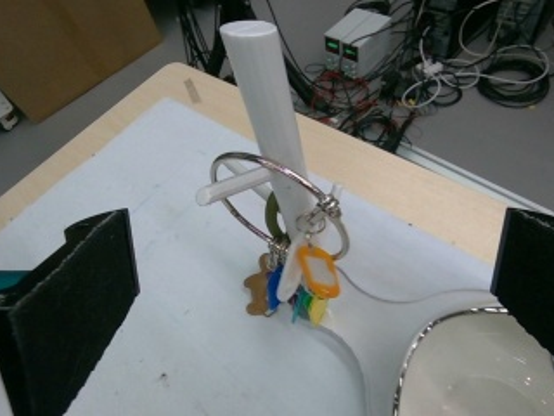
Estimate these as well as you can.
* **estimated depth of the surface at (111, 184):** 0.466 metres
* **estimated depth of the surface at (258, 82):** 0.137 metres
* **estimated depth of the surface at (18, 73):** 1.500 metres
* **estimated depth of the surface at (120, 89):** 1.673 metres
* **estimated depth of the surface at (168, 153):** 0.477 metres
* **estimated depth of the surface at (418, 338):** 0.218 metres
